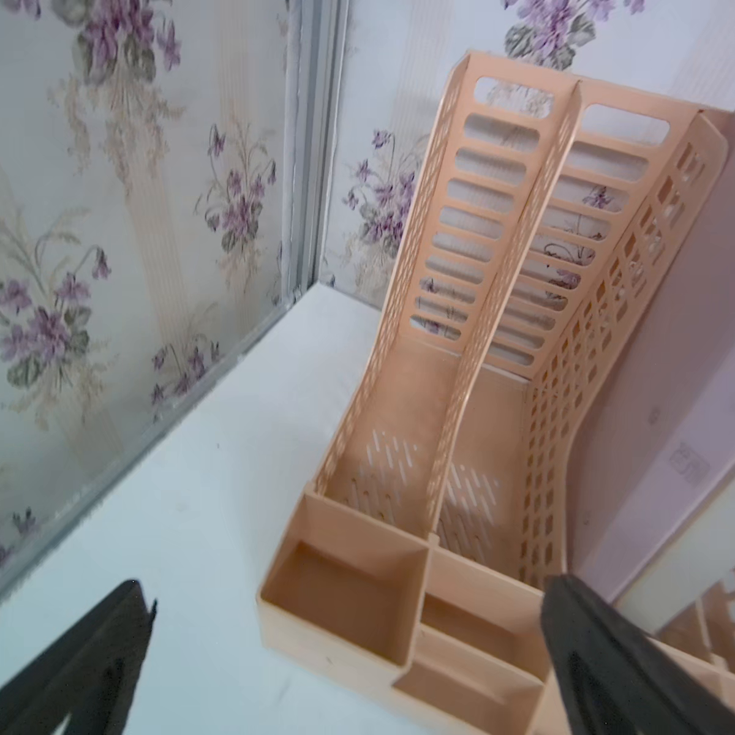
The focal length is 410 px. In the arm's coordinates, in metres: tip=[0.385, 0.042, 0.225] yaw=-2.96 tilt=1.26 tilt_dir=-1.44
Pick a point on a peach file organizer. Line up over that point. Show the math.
Peach file organizer: at (420, 549)
Spot straight below the gripper: (293, 725)
Error right in the image ≈ 0.062 m
Error up in the image ≈ 0.067 m
Image right, in the arm's axes = (cos(yaw), sin(yaw)) = (cos(-2.96), sin(-2.96)) = (-0.984, -0.181)
Image up, in the arm's axes = (-sin(yaw), cos(yaw)) = (0.181, -0.984)
Move = error right × image right + error up × image up = 0.062 × (-0.984, -0.181) + 0.067 × (0.181, -0.984) = (-0.049, -0.077) m
Target = tip + move = (0.385, 0.042) + (-0.049, -0.077) = (0.336, -0.035) m
Length of the move = √((-0.049)² + (-0.077)²) = 0.091 m
Lined up before the move (within 0.02 m)? 0.091 ≥ 0.02, so no
